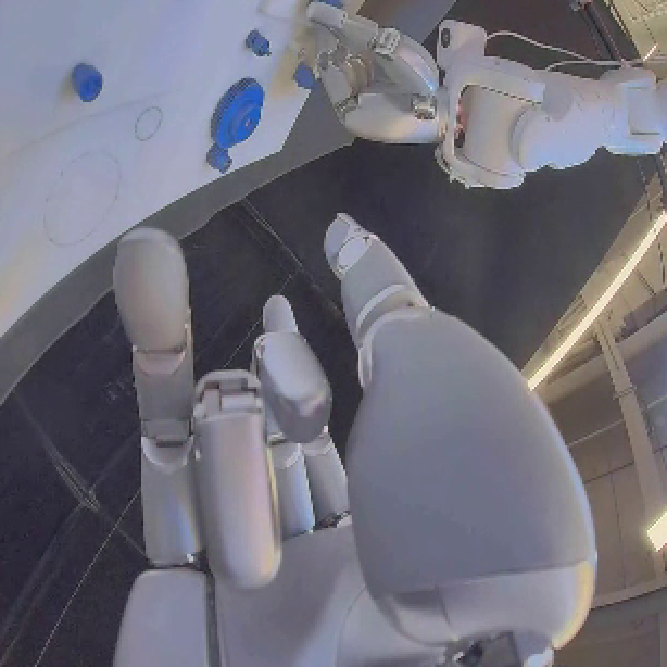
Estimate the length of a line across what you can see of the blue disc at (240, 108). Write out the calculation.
Physical span ≈ 6.1 cm
Opposite edges: (220, 149), (254, 81)
Apparent span = √((254 - 220)² + (149 - 81)²) = 76 px
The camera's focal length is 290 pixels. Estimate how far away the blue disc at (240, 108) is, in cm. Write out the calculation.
Distance = focal length × physical span / apparent span = 290 × 6.1 / 76 = 23.3 cm
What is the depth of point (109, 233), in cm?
18.0
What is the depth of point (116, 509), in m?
0.489
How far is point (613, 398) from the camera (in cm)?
222.2
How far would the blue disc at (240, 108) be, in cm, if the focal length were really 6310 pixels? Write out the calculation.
Distance = focal length × physical span / apparent span = 6310 × 6.1 / 76 = 506.5 cm
